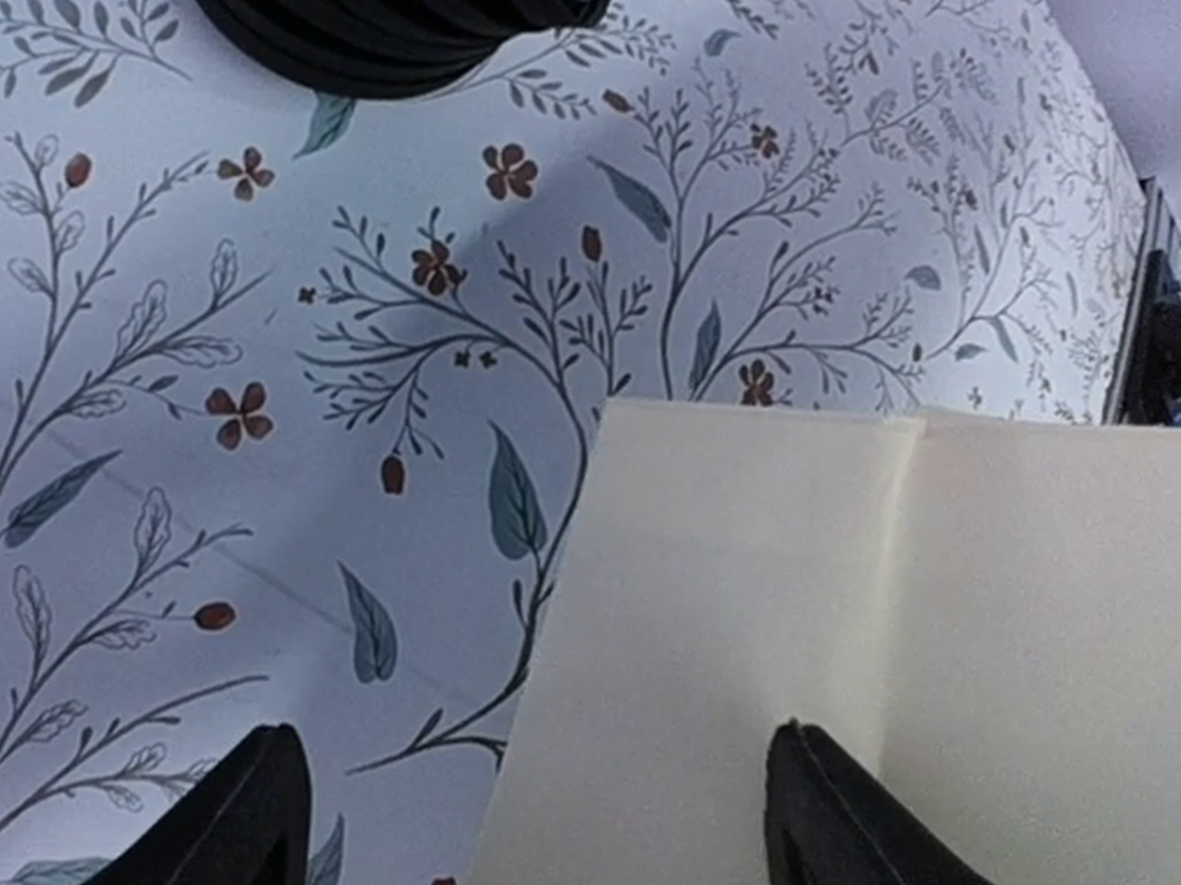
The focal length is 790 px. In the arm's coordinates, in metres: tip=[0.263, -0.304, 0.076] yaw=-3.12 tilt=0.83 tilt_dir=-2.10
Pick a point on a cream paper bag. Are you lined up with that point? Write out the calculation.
Cream paper bag: at (1029, 617)
Going straight down, the gripper lands at: (366, 682)
Error right in the image ~ 0.042 m
Error up in the image ~ 0.017 m
Image right, in the arm's axes = (cos(yaw), sin(yaw)) = (cos(-3.12), sin(-3.12)) = (-1.000, -0.022)
Image up, in the arm's axes = (-sin(yaw), cos(yaw)) = (0.022, -1.000)
Move = error right * image right + error up * image up = 0.042 * (-1.000, -0.022) + 0.017 * (0.022, -1.000) = (-0.042, -0.018) m
Goal = tip + move = (0.263, -0.304) + (-0.042, -0.018) = (0.221, -0.322) m
Distance to move = sqrt((-0.042)**2 + (-0.018)**2) = 0.046 m
Lined up (within 0.02 m)? 0.046 >= 0.02, so no
